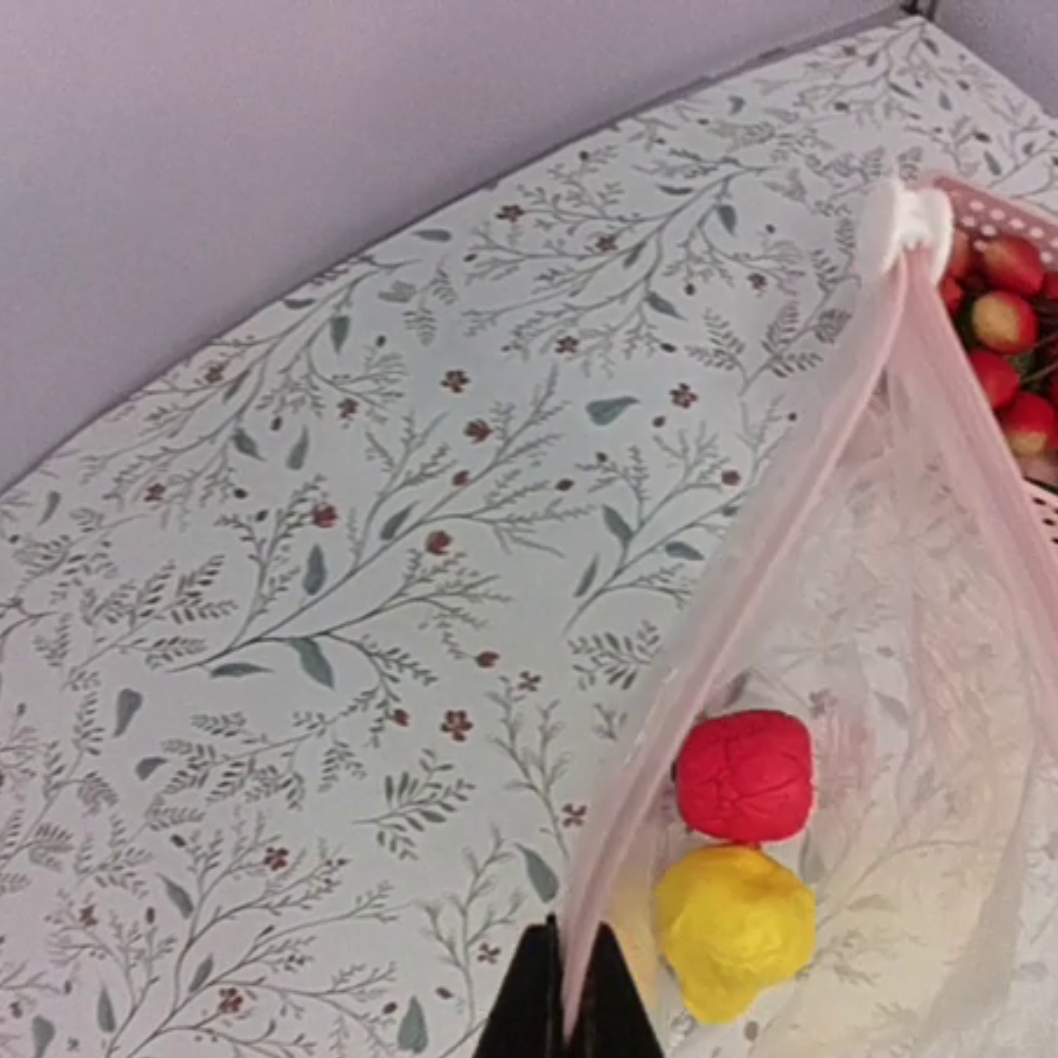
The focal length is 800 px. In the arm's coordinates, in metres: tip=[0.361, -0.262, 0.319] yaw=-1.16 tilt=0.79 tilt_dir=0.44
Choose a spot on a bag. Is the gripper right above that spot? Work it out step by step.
Bag: at (1010, 958)
Spot straight below the gripper: (591, 859)
Gap right in the image ~ 0.229 m
Gap up in the image ~ -0.073 m
Image right, in the arm's axes = (cos(yaw), sin(yaw)) = (cos(-1.16), sin(-1.16)) = (0.399, -0.917)
Image up, in the arm's axes = (-sin(yaw), cos(yaw)) = (0.917, 0.399)
Move = gap right * image right + gap up * image up = 0.229 * (0.399, -0.917) + (-0.073) * (0.917, 0.399) = (0.024, -0.239) m
Goal = tip + move = (0.361, -0.262) + (0.024, -0.239) = (0.385, -0.501) m
Distance to move = sqrt(0.024**2 + (-0.239)**2) = 0.240 m
Lined up (within 0.02 m)? 0.240 >= 0.02, so no
